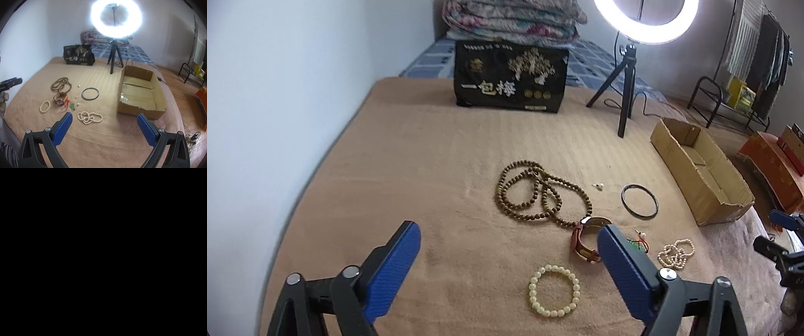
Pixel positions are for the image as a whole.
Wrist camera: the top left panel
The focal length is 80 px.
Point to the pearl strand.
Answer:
[89,118]

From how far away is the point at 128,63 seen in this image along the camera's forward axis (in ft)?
1.843

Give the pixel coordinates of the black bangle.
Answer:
(90, 93)

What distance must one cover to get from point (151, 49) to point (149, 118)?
1696 mm

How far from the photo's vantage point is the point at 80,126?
0.713 feet

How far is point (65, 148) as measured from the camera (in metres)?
0.161

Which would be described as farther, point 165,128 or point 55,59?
point 55,59

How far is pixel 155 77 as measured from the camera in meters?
0.335

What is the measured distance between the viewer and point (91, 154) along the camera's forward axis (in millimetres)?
157

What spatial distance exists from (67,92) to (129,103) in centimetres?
26.2

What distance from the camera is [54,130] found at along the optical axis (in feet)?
0.202

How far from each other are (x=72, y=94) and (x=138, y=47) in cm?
154.1

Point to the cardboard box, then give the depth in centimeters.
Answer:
[140,90], 33.5 centimeters

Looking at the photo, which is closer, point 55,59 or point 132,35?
point 55,59

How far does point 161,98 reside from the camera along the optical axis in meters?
0.244

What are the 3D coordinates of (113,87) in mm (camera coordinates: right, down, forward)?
(41, -9, 355)

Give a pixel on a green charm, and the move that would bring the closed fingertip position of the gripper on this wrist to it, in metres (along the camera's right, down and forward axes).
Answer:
(70, 105), offset (-0.126, 0.022, 0.146)

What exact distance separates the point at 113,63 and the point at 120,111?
0.296 meters

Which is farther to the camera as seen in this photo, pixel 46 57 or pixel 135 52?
pixel 135 52

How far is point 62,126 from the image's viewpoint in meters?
0.073

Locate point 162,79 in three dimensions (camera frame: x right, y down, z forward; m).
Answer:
(0.402, -0.071, 0.441)
